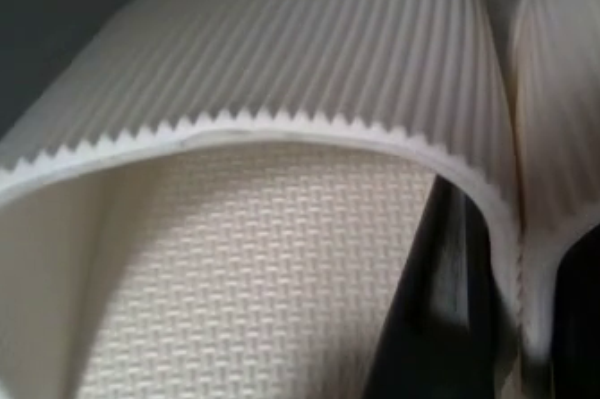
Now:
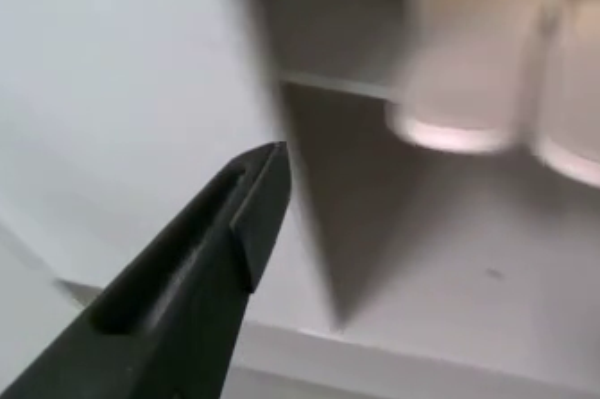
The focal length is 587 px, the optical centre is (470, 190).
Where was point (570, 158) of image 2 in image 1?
out of view
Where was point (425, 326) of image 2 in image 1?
out of view
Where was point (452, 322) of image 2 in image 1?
out of view
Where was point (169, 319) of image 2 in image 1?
on the gripper
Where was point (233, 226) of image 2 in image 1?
on the gripper
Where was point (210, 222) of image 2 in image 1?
on the gripper
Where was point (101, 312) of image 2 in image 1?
on the gripper
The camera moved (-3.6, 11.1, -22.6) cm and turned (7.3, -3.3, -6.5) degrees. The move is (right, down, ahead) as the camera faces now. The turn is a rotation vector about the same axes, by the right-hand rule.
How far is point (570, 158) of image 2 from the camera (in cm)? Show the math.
Same point in image 1: out of view, so can't triangulate
Depth ≈ 30.3 cm
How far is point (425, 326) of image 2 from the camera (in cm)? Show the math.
Same point in image 1: out of view, so can't triangulate
Depth ≈ 49.4 cm
